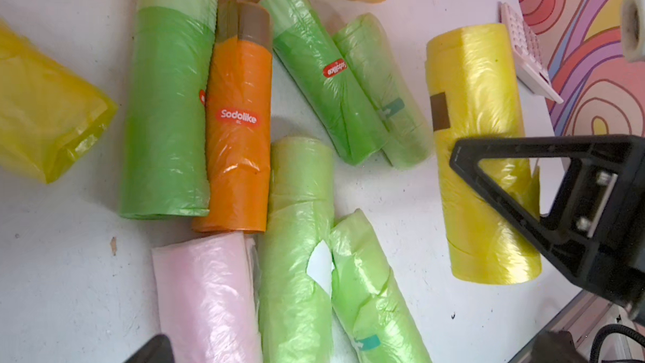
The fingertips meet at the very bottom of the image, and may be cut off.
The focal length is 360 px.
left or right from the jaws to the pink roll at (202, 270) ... left
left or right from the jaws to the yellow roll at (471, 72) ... right
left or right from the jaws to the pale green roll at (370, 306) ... right
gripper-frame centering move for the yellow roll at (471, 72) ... right 0.065 m, then up 0.036 m
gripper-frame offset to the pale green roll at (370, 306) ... right 0.016 m, then down 0.123 m, then forward 0.123 m
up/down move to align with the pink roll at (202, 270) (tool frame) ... down 0.053 m
